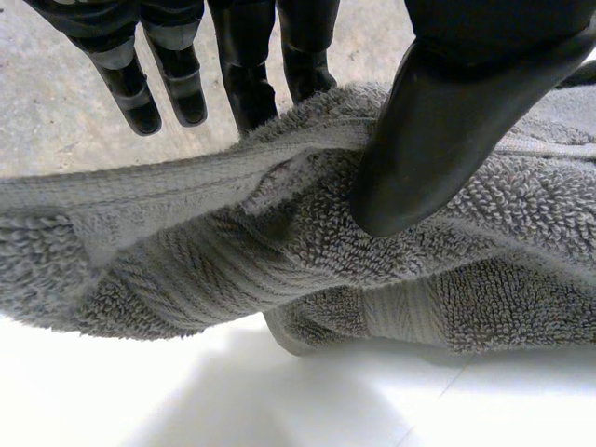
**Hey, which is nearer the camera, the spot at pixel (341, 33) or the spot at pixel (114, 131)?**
the spot at pixel (114, 131)

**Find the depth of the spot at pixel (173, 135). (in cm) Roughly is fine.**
60 cm

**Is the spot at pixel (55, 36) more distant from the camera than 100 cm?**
no

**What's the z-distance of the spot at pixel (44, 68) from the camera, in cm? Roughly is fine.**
49 cm

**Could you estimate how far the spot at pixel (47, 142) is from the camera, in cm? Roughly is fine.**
51 cm

